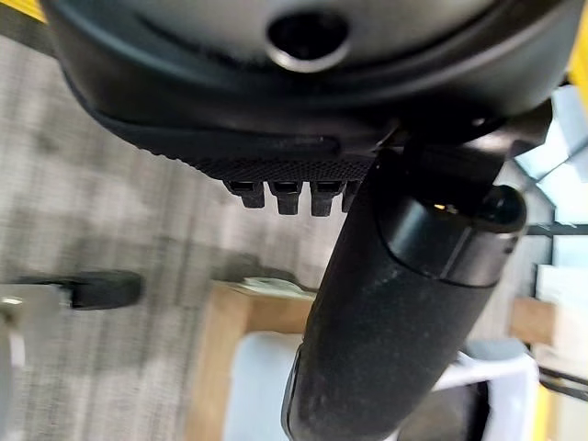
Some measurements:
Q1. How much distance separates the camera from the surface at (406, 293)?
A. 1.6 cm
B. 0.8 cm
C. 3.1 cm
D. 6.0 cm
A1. D

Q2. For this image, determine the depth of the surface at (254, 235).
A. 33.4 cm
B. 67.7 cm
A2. B

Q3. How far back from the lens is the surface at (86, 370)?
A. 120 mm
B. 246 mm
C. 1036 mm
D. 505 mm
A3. D

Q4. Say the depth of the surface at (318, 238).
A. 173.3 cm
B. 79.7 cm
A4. B

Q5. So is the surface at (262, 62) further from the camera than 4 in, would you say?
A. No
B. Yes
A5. A

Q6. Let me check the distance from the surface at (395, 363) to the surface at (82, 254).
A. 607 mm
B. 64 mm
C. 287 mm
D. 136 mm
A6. A

